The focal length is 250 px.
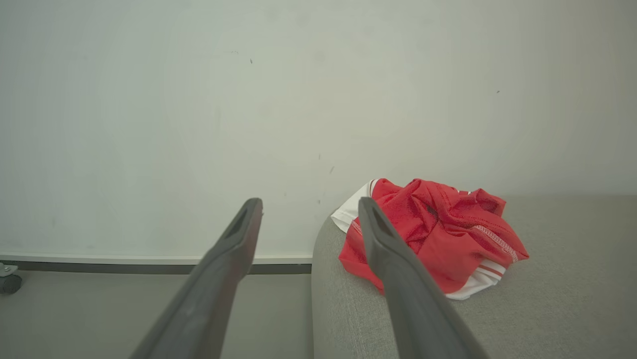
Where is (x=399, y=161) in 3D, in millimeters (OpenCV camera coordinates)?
(203, -97, 605)

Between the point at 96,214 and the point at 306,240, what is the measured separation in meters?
0.58

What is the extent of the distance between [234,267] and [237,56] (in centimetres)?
53.5

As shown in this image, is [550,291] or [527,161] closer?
[550,291]

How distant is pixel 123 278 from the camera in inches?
27.85

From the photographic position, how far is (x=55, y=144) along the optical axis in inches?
21.72

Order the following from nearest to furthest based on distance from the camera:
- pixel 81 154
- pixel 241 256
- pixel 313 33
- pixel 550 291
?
pixel 241 256 < pixel 550 291 < pixel 313 33 < pixel 81 154

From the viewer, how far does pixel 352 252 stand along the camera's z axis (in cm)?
33.6

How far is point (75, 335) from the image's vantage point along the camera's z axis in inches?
21.71

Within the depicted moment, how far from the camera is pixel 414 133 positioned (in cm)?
57.5

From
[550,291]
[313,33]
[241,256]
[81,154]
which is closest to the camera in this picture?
[241,256]

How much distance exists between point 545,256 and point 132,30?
0.81 m

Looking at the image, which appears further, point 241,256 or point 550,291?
point 550,291

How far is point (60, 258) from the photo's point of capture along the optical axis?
0.68 metres

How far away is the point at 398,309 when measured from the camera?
71 millimetres

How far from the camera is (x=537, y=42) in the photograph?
487mm

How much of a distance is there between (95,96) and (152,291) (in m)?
0.52

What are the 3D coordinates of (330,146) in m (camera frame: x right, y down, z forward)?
(0.029, -0.128, 0.583)

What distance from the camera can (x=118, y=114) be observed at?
0.53 meters

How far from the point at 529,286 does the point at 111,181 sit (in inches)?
33.49

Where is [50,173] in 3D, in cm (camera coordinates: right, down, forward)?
(-68.3, -6.8, 58.2)

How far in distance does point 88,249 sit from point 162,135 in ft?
1.48

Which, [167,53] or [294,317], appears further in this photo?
[294,317]
